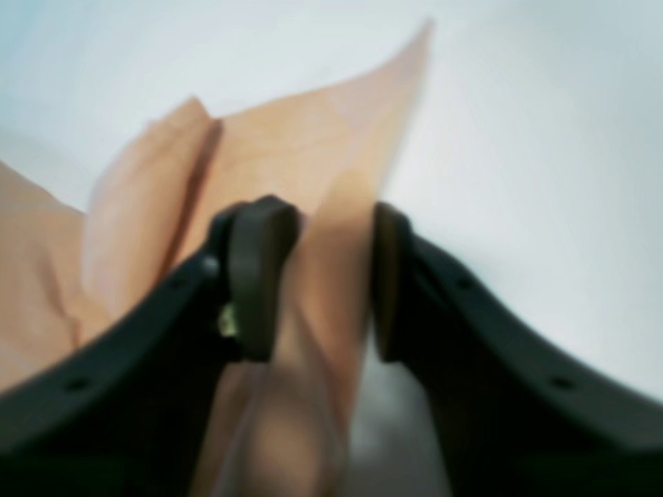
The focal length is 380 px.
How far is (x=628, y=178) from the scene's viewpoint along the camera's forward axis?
11.4cm

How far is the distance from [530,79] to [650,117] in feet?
0.119

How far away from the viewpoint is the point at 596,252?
0.369 feet

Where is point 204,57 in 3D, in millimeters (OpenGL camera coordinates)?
(-55, 83, -163)

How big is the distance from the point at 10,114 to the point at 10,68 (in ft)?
0.096

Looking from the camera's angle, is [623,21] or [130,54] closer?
[623,21]

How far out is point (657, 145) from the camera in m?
0.114

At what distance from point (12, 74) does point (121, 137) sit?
93 mm

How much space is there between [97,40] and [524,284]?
219 millimetres

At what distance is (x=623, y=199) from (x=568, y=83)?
0.135 feet

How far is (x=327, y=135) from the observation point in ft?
0.413

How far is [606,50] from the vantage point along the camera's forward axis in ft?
0.401

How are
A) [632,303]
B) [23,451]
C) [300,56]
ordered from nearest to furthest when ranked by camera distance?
1. [23,451]
2. [632,303]
3. [300,56]

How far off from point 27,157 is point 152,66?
7.9 centimetres

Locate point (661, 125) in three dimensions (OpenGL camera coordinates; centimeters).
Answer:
(9.9, 3.7, -11.5)

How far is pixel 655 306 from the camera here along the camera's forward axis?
107mm

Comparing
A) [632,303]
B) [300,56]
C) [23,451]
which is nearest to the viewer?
[23,451]

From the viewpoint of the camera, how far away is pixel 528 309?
0.114m

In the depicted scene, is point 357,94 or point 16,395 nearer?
point 16,395

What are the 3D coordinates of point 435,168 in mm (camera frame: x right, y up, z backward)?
(35, 27, -128)

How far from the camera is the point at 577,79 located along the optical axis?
0.122 meters

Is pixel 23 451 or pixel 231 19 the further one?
pixel 231 19

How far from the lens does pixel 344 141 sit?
0.408ft
